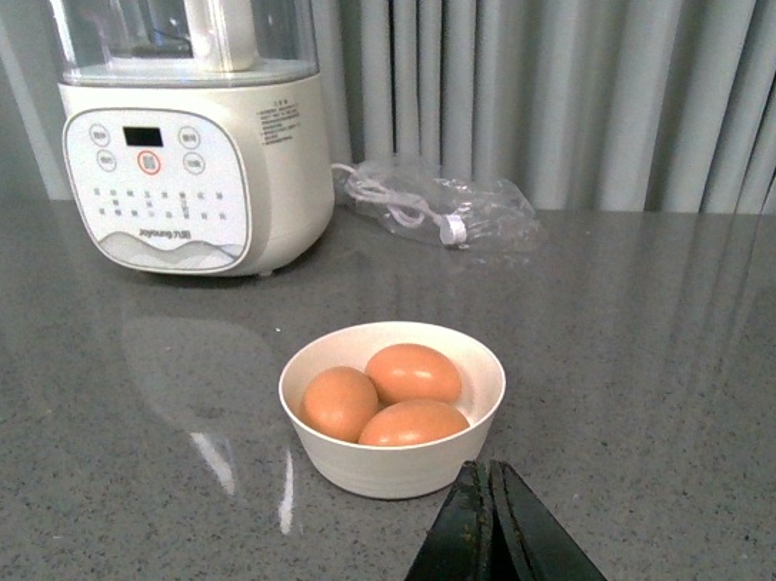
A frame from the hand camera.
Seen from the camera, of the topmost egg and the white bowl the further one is the topmost egg.
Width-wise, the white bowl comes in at 10.9cm.
